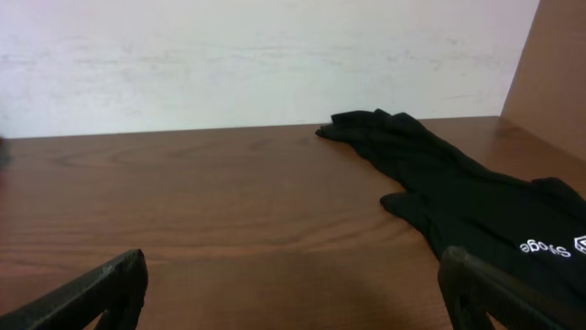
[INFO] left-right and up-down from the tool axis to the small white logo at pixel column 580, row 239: Right by 32.1 cm, down by 14.1 cm
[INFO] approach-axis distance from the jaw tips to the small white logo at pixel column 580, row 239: 19.3 cm
